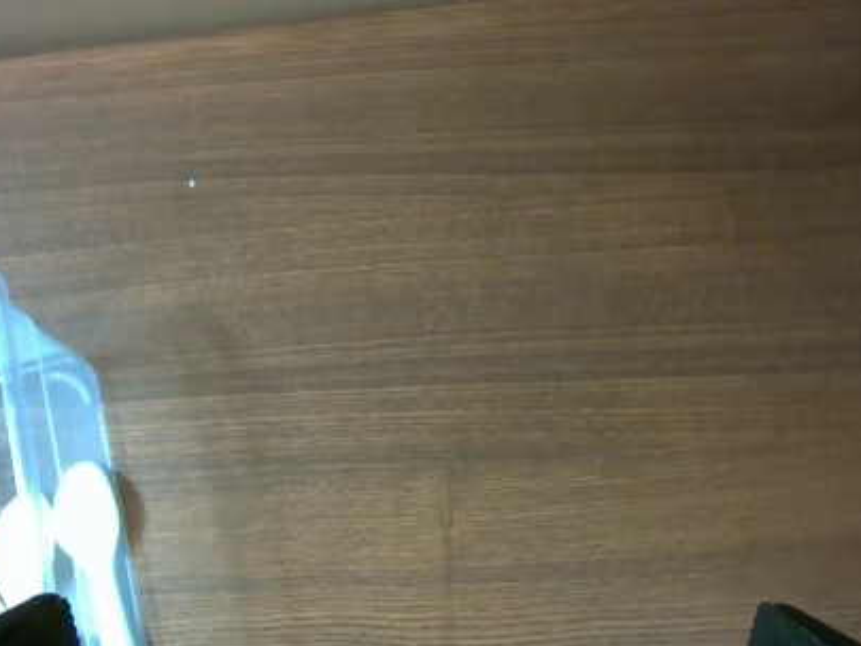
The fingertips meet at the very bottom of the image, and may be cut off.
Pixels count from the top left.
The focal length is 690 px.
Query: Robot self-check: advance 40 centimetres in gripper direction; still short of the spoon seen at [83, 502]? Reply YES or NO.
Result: NO
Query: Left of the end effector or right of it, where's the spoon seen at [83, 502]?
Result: left
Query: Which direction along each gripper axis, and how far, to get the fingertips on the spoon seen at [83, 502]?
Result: left: 16.4 centimetres, down: 12.6 centimetres, forward: 21.3 centimetres
